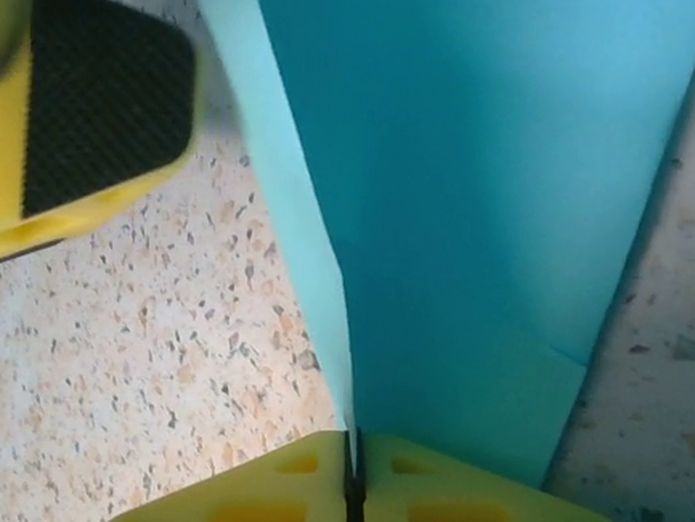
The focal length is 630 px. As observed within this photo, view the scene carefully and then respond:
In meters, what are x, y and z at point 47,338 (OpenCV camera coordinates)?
(-0.085, 0.022, 0.178)

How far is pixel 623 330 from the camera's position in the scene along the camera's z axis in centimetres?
7.6

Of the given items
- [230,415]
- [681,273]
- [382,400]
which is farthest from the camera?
[230,415]

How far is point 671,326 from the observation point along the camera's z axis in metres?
0.073

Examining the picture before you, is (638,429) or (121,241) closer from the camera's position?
(638,429)

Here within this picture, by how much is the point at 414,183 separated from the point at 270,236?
35mm

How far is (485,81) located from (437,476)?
5.2 centimetres

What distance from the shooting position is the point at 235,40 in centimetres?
12.4

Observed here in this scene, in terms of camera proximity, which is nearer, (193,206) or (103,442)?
(193,206)

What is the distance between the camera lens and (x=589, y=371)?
0.259ft

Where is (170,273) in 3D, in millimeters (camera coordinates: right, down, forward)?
(-39, 3, 138)

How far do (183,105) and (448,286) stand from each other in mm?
44

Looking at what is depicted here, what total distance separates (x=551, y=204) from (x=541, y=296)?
0.039 feet

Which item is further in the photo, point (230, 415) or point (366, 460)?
point (230, 415)

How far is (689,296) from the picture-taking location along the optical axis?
71 mm

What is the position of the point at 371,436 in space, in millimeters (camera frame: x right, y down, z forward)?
(3, 24, 87)

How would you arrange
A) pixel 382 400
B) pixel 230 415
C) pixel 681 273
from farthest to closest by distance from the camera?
1. pixel 230 415
2. pixel 382 400
3. pixel 681 273

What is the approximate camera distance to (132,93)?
71 mm

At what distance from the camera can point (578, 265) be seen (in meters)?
0.079

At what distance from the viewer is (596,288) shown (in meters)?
0.077

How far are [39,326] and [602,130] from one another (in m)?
0.164

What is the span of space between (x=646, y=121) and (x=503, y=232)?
2.2 centimetres

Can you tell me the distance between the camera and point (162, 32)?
71 millimetres
